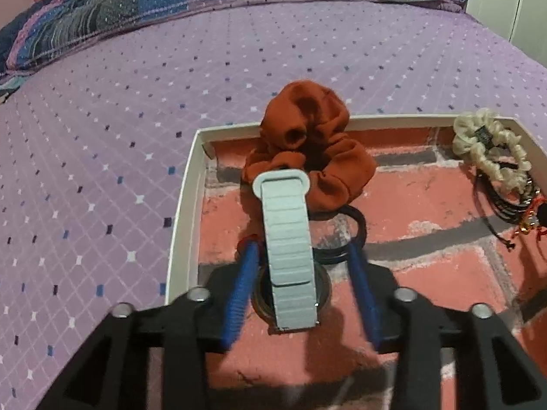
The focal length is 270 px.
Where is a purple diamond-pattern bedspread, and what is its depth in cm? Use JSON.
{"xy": [83, 159], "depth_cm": 22.0}
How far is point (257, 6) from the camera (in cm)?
66.5
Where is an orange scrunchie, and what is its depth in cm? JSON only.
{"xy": [308, 150], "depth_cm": 18.4}
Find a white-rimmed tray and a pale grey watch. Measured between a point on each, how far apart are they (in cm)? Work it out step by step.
White-rimmed tray: pixel (185, 202), depth ~ 15.1 cm
Pale grey watch: pixel (289, 237), depth ~ 12.2 cm
Offset in the image plane ~ 6.6 cm
Depth offset = 15.1 - 12.2 = 2.9 cm
Straight-line distance = sqrt(offset in the image plane**2 + depth offset**2) = sqrt(6.6**2 + 2.9**2) = 7.2 cm
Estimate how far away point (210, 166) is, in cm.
20.6
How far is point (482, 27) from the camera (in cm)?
72.8
